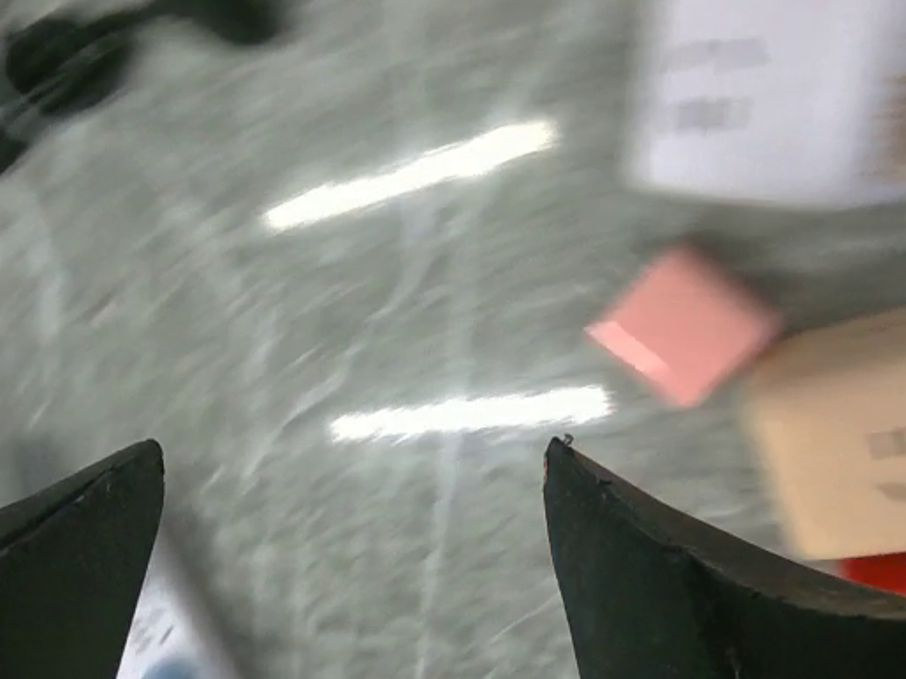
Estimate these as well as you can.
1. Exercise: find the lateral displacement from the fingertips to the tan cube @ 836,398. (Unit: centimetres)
Right 13.1 centimetres.
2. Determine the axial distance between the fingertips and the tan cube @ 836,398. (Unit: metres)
0.034 metres.
